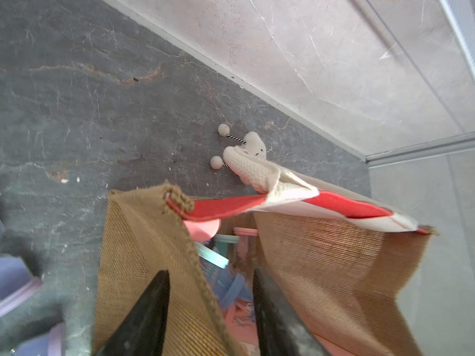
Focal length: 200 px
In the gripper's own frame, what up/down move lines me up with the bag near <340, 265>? It's 73 millimeters down.
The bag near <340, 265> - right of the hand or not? Yes.
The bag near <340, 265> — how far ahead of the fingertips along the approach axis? Close to 69 millimeters.
